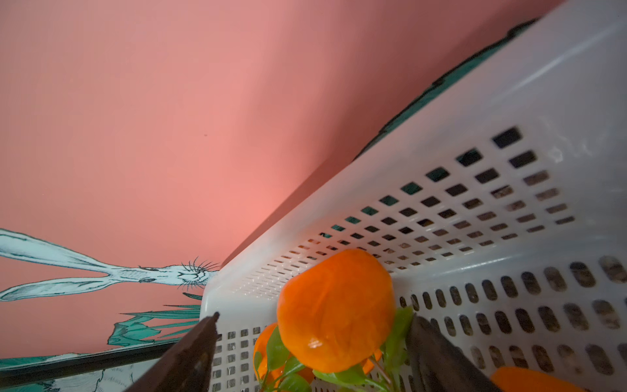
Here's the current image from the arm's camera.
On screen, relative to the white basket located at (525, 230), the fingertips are lower.
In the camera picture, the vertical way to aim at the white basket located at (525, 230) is up.
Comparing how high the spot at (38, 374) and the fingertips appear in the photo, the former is lower.
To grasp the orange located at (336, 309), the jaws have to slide right.
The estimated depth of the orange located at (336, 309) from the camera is 0.113 m.
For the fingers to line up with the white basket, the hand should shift 0.103 m right.
